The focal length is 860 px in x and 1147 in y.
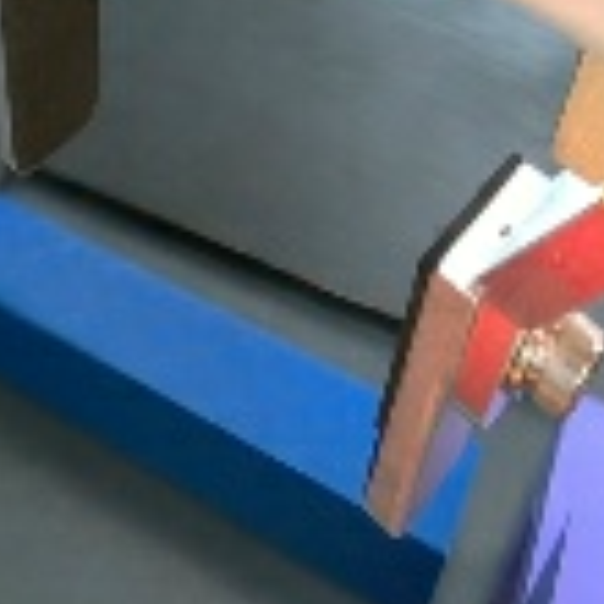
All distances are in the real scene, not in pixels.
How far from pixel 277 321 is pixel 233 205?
0.140 feet

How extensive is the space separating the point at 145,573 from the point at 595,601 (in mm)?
156

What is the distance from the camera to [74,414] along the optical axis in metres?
0.319

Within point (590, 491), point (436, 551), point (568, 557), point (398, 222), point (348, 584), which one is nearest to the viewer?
point (568, 557)

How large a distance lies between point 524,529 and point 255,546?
0.089 metres

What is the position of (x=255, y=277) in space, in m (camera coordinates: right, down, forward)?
(-0.021, -0.008, 0.376)

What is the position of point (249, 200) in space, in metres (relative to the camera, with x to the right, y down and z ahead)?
(-0.023, -0.032, 0.373)

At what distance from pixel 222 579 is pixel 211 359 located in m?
0.058

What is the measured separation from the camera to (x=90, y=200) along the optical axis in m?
0.392

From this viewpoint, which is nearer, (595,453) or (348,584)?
(595,453)

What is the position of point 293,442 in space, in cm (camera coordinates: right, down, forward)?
(-0.3, 3.5, 28.5)

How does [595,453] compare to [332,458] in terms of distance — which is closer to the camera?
[595,453]

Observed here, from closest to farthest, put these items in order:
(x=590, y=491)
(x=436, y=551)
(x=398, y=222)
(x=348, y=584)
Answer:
(x=590, y=491), (x=436, y=551), (x=348, y=584), (x=398, y=222)

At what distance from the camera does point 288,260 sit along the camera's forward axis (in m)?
0.370

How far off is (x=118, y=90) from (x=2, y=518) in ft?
0.516

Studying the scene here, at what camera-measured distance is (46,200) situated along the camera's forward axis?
1.276ft

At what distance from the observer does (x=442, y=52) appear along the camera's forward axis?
1.178 feet

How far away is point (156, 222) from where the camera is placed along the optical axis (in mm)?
389

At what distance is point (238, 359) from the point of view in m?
0.301

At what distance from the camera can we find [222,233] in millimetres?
375

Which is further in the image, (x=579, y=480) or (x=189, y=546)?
(x=189, y=546)

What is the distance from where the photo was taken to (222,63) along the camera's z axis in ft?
1.232

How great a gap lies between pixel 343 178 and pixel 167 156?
7.6 cm
